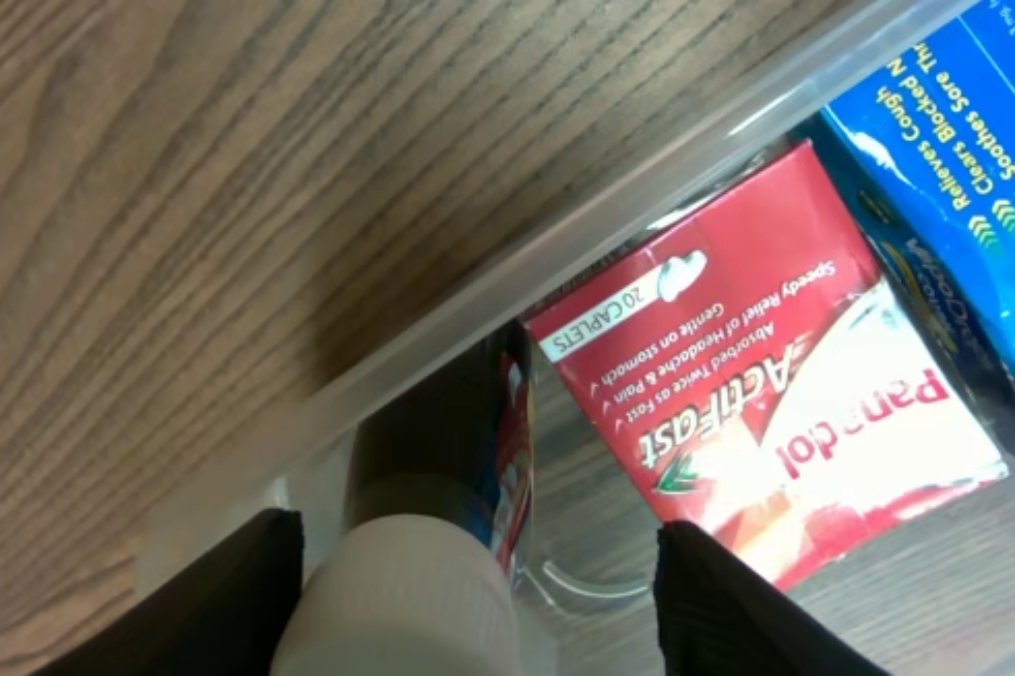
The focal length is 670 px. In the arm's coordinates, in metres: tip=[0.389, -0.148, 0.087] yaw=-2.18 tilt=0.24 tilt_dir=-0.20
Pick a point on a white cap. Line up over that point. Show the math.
White cap: pixel (406, 608)
Where the gripper would land: (468, 545)
Error right in the picture ≈ -0.005 m
Error up in the picture ≈ 0.004 m
Picture right, in the arm's axes = (cos(yaw), sin(yaw)) = (cos(-2.18), sin(-2.18)) = (-0.572, -0.820)
Picture up, in the arm's axes = (-sin(yaw), cos(yaw)) = (0.820, -0.572)
Move = error right × picture right + error up × picture up = -0.005 × (-0.572, -0.820) + 0.004 × (0.820, -0.572) = (0.006, 0.002) m
New position = tip + move = (0.389, -0.148) + (0.006, 0.002) = (0.395, -0.146) m
Length of the move = √(0.006² + 0.002²) = 0.006 m
Already lined up (within 0.02 m)? 0.006 < 0.02, so yes
